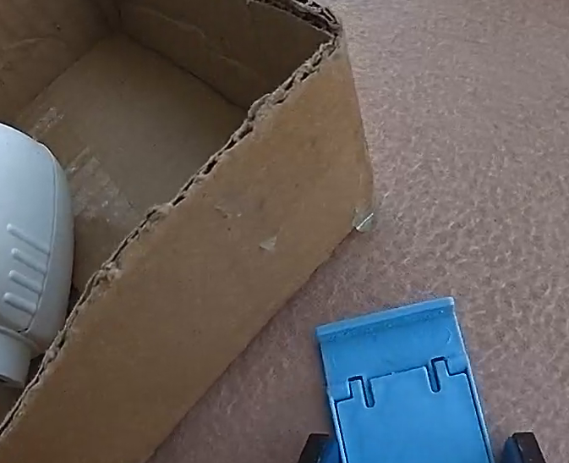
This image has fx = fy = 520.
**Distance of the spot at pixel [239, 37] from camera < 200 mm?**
Yep.

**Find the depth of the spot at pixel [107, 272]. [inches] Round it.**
About 3 in.

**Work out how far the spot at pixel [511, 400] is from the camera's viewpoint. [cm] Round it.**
About 11 cm.

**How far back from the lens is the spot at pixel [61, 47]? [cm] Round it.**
About 21 cm.

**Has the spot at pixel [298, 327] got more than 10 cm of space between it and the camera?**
Yep.

